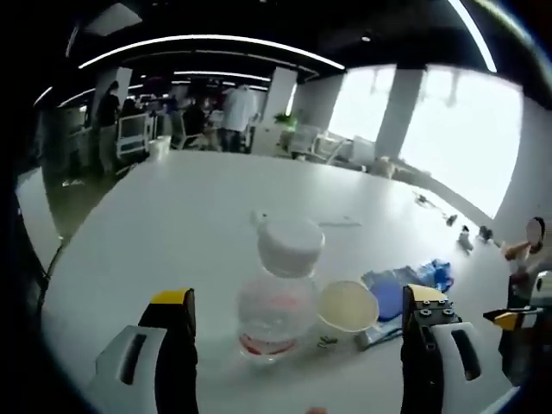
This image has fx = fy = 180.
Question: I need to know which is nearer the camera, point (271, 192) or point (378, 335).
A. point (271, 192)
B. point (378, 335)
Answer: B

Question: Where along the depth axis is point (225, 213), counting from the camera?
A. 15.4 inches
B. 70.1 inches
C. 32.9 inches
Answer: A

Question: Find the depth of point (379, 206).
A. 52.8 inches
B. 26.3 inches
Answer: B

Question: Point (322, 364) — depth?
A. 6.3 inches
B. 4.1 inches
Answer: A

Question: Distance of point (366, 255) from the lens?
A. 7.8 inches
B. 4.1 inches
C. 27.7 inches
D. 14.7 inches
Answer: D

